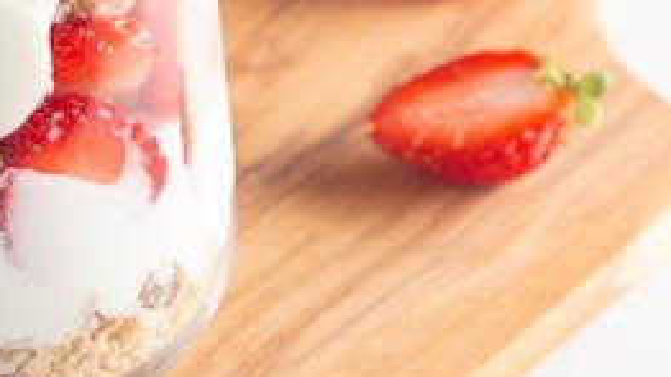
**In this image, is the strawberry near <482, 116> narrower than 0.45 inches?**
No

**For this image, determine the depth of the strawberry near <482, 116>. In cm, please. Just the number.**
71

